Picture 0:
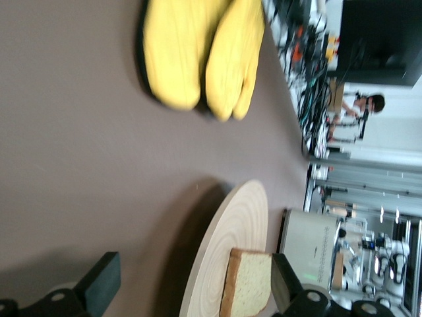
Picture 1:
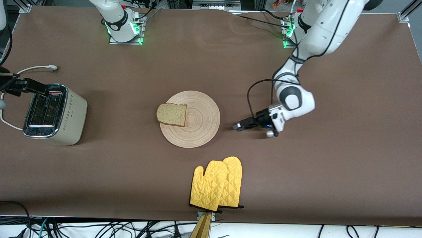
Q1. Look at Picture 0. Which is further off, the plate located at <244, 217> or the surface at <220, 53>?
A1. Farther: the plate located at <244, 217>

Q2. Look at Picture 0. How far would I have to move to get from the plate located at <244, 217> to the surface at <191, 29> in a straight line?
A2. Roughly 26.0 cm in a straight line.

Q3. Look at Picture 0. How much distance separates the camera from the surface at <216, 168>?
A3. It's about 34.3 cm away.

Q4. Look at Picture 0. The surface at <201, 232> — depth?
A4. It's 32.7 cm away.

